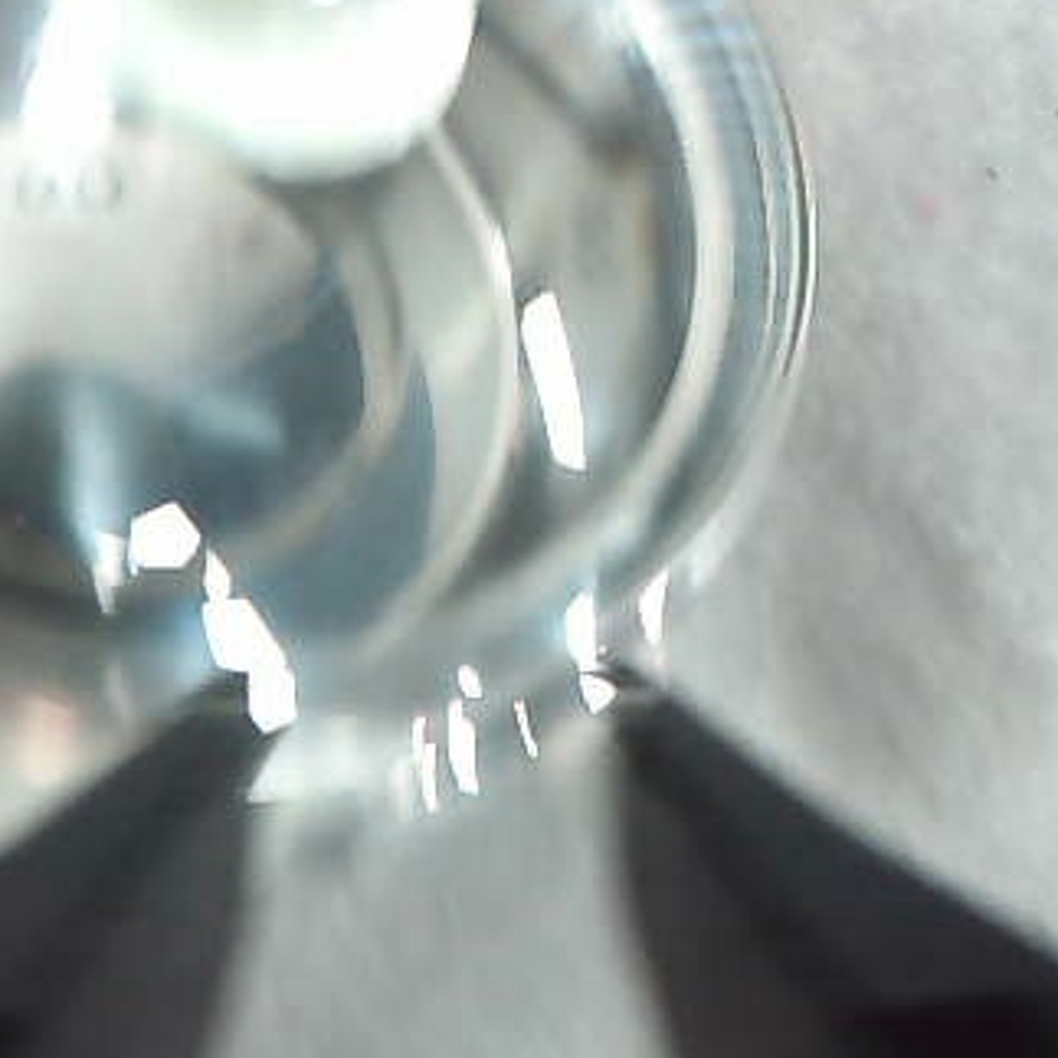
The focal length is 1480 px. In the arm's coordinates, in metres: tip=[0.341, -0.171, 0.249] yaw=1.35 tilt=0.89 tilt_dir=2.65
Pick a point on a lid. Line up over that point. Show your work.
Lid: at (119, 207)
Going straight down, the gripper lands at: (92, 1031)
Offset right in the image ≈ -0.020 m
Offset up in the image ≈ 0.171 m
Image right, in the arm's axes = (cos(yaw), sin(yaw)) = (cos(1.35), sin(1.35)) = (0.219, 0.976)
Image up, in the arm's axes = (-sin(yaw), cos(yaw)) = (-0.976, 0.219)
Move = offset right × image right + offset up × image up = -0.020 × (0.219, 0.976) + 0.171 × (-0.976, 0.219) = (-0.171, 0.018) m
Target = tip + move = (0.341, -0.171) + (-0.171, 0.018) = (0.170, -0.153) m
Length of the move = √((-0.171)² + 0.018²) = 0.172 m
Lined up before moving (within 0.02 m)? 0.172 ≥ 0.02, so no
